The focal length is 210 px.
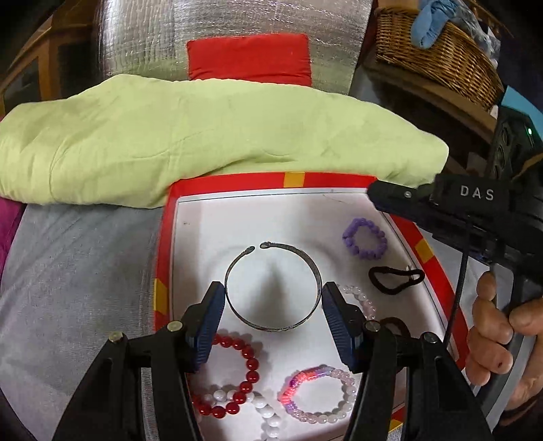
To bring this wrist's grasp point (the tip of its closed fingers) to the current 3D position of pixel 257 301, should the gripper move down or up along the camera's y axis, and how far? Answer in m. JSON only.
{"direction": "down", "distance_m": 0.021}

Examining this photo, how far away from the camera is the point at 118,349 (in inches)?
2.09

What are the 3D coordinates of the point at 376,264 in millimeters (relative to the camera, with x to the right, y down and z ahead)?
(110, 33, 197)

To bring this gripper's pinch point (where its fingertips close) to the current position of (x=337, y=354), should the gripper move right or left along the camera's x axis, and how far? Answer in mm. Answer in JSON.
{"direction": "right", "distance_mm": 52}

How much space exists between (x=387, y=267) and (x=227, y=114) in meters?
0.236

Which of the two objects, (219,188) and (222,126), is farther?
(219,188)

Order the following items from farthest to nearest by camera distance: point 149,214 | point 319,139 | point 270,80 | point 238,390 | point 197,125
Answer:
point 270,80 > point 319,139 > point 149,214 > point 197,125 > point 238,390

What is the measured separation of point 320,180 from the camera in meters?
0.251

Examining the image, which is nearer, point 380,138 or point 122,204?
point 122,204

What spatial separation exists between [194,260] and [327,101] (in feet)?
1.027

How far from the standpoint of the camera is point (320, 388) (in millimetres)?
120

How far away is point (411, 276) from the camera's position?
183 millimetres

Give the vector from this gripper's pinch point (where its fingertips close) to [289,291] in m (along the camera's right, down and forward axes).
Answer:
(0.015, 0.015, 0.041)

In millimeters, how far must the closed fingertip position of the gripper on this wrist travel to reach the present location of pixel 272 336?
47

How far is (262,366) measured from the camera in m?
0.129

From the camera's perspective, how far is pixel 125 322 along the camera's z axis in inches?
5.32

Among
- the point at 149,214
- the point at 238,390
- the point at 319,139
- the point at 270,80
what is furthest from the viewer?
the point at 270,80

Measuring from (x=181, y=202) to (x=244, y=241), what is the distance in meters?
0.089

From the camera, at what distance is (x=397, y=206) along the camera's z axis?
5.45 inches

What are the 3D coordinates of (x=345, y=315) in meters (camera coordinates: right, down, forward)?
(0.032, 0.036, 0.082)

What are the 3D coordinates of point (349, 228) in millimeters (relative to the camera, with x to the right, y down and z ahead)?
(87, -5, 222)

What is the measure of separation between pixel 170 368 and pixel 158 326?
0.280 ft

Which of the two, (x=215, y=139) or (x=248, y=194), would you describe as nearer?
(x=215, y=139)

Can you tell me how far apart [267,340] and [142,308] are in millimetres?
111

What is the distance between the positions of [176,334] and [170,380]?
0.024 m

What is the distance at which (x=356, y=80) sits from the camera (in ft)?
2.204

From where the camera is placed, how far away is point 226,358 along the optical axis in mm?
131
